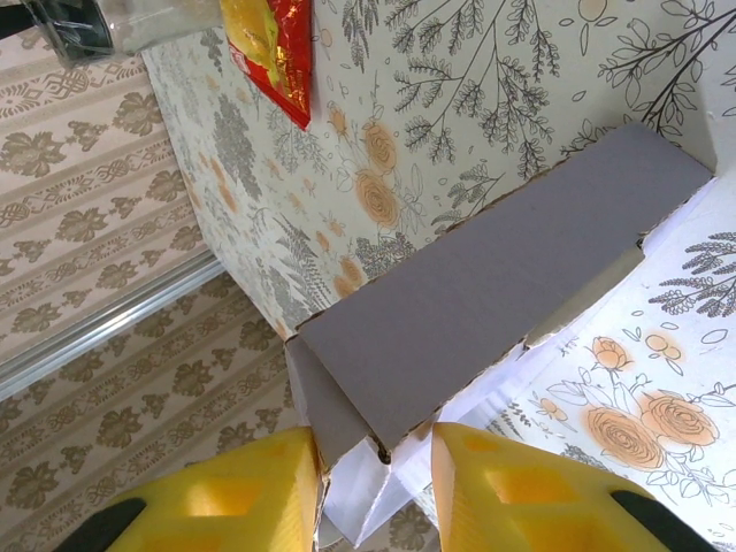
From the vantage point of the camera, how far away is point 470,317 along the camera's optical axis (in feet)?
0.334

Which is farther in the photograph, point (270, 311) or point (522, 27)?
point (270, 311)

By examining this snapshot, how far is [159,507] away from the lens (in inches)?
2.43

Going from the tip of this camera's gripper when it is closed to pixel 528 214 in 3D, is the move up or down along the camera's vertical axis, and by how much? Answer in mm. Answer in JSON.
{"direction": "up", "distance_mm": 52}

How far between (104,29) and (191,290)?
2.243 feet

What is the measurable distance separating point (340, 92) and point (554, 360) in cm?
19.2

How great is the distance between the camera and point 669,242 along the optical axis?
0.157 metres

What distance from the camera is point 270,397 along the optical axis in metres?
0.795

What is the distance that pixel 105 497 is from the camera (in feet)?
2.252

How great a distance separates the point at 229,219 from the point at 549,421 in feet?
1.563

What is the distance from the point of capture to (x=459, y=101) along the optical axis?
0.644ft

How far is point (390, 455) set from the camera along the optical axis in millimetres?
87

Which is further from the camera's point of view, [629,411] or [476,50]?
[629,411]

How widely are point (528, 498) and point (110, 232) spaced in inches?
30.31

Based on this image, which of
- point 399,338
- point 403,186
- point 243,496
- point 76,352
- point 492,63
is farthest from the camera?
point 76,352

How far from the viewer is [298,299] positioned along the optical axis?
1.835 ft

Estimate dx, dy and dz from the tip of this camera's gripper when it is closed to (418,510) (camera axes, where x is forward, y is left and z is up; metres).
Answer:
(0.636, -0.075, -0.347)

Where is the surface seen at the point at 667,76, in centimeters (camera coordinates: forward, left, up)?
(13.1, -8.7, 5.9)

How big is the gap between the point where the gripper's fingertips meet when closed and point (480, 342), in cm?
3.1

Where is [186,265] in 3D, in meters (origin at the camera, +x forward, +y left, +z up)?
(0.868, 0.358, 0.020)

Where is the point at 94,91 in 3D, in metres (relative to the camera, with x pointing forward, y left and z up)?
(0.530, 0.330, 0.220)

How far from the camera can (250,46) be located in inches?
11.01

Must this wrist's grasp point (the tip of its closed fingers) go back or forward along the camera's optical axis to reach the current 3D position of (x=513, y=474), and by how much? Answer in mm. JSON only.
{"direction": "back", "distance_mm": 23}

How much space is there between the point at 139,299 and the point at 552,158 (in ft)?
2.701

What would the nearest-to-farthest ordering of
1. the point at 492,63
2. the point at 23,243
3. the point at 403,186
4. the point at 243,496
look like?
the point at 243,496 < the point at 492,63 < the point at 403,186 < the point at 23,243

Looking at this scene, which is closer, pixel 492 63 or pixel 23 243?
pixel 492 63

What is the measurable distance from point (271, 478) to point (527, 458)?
41 mm
